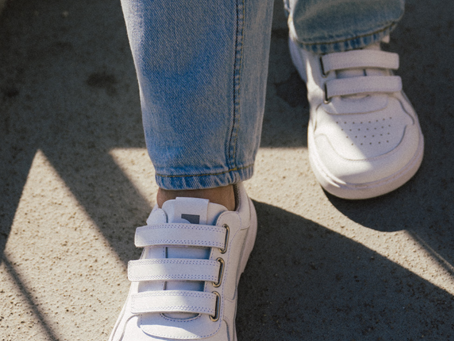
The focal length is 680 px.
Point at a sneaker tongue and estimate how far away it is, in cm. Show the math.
Pixel: (189, 216)
Edge pixels: (178, 318), (193, 198)
Apparent size = √((193 − 178)² + (318 − 198)²) = 121 px
Real size ≈ 9.8 cm
Distance = focal length × real size / apparent size = 680 × 9.8 / 121 = 55.1 cm
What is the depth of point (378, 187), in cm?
66.3
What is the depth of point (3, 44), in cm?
83.0
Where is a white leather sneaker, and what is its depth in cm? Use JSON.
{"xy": [181, 324], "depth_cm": 54.5}
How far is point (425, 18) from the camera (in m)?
0.844
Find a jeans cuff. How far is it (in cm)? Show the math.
Pixel: (347, 42)
Edge pixels: (300, 48), (395, 27)
Apparent size = √((395 − 300)² + (48 − 27)²) = 97 px
Real size ≈ 9.6 cm
Distance = focal length × real size / apparent size = 680 × 9.6 / 97 = 67.3 cm
